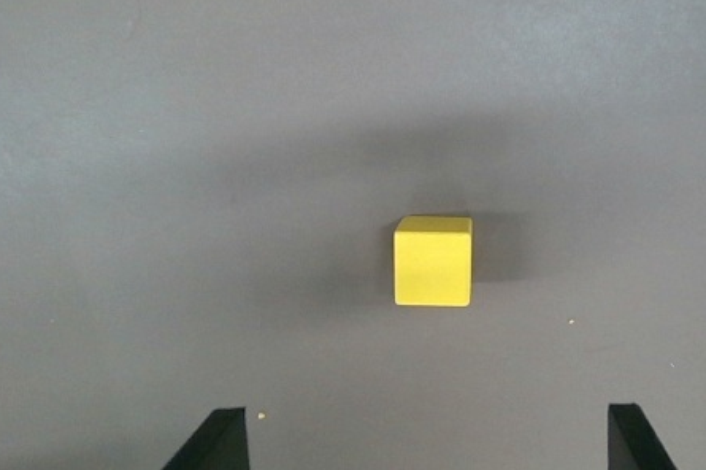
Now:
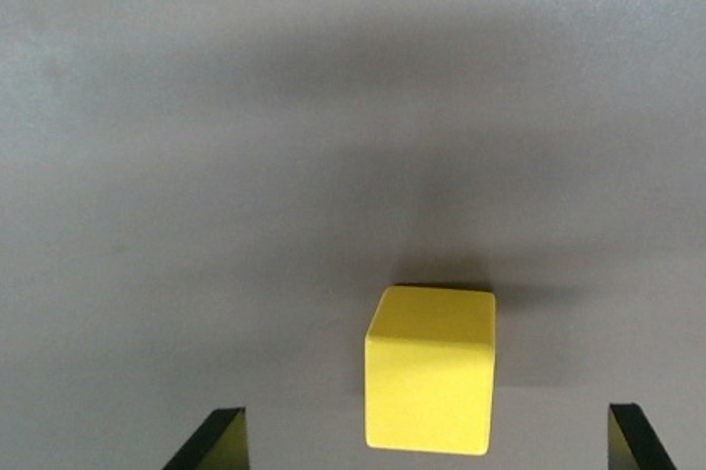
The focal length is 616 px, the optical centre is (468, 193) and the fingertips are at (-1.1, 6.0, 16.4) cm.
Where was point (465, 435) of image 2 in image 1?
[456, 292]
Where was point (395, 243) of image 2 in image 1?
[409, 188]
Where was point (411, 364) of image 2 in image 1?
[423, 247]
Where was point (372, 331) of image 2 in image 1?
[399, 229]
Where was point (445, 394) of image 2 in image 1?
[443, 266]
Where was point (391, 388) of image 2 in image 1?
[410, 264]
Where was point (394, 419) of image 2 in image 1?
[412, 284]
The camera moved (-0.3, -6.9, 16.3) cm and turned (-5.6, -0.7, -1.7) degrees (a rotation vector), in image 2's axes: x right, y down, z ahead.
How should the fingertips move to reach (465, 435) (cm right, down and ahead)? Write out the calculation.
In image 1: (456, 292)
Lens distortion: small
Without the rotation = (456, 292) rotated by (5.6, 0.7, 1.7) degrees = (462, 231)
Disparity in y = 231 − 435 = -204 px
Pixels from centre = 231 − 193 = 38 px
Depth = (focal length × move down − pixels from centre × move ahead) ÷ disparity = (616 × (-6.9) − 38 × 16.3) ÷ (-204) = (-4250.4 − 619.4) ÷ (-204) = -4869.8 ÷ (-204) = 23.9 cm
Right of the camera = (x − centre x) × depth ÷ focal length = (465 − 468) × 23.9 ÷ 616 = -0.1 cm
Down from the camera = (y − centre y) × depth ÷ focal length = (435 − 193) × 23.9 ÷ 616 = 9.4 cm
Offset = (right, down, depth) − fingertips = (-0.1, 9.4, 23.9) − (-1.1, 6.0, 16.4) = (1.0, 3.4, 7.5) cm
Between the fingers? no
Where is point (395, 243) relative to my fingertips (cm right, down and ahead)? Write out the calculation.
In image 1: (409, 188)
Lens distortion: small
Without the rotation = (409, 188) rotated by (5.6, 0.7, 1.7) degrees = (417, 126)
Disparity in y = 126 − 243 = -117 px
Pixels from centre = 126 − 193 = -67 px
Depth = (focal length × move down − pixels from centre × move ahead) ÷ disparity = (616 × (-6.9) − (-67) × 16.3) ÷ (-117) = (-4250.4 − (-1092.1)) ÷ (-117) = -3158.3 ÷ (-117) = 27.0 cm
Right of the camera = (x − centre x) × depth ÷ focal length = (395 − 468) × 27.0 ÷ 616 = -3.2 cm
Down from the camera = (y − centre y) × depth ÷ focal length = (243 − 193) × 27.0 ÷ 616 = 2.2 cm
Offset = (right, down, depth) − fingertips = (-3.2, 2.2, 27.0) − (-1.1, 6.0, 16.4) = (-2.1, -3.8, 10.6) cm
Between the fingers? no
